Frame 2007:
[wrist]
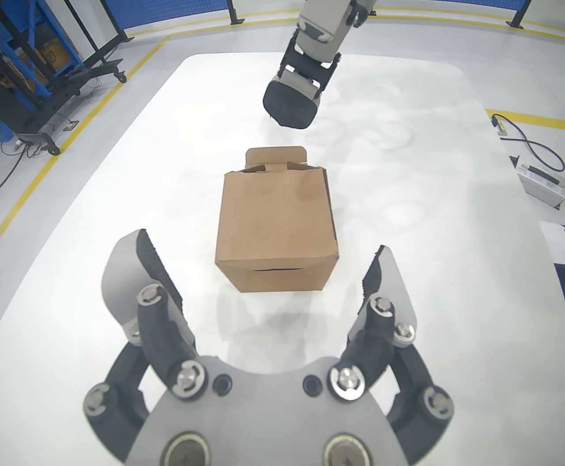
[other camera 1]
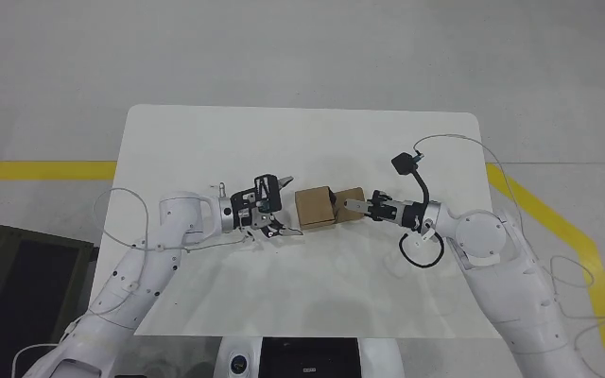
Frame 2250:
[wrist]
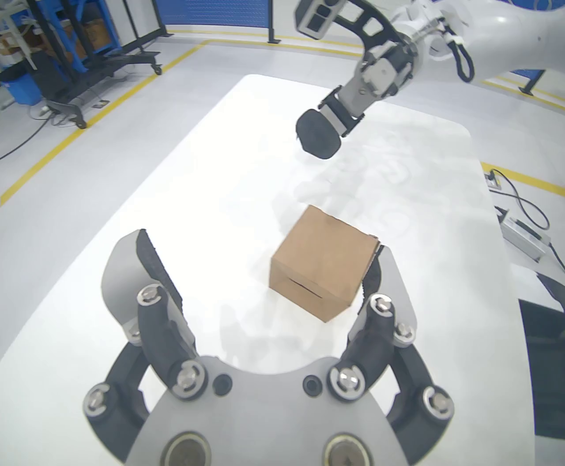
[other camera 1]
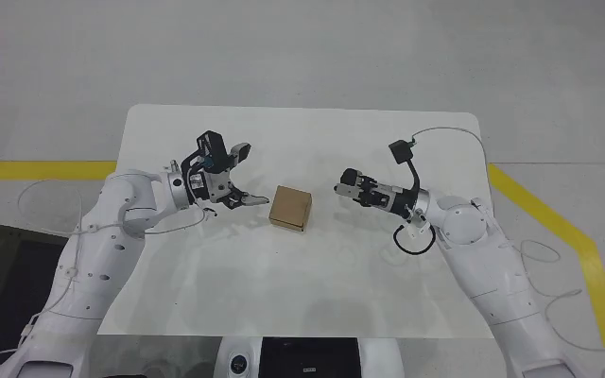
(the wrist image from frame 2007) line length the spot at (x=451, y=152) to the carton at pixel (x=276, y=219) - 29.6 centimetres
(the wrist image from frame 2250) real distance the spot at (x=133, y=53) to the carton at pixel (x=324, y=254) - 353.9 centimetres
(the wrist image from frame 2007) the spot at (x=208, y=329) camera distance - 19.3 centimetres
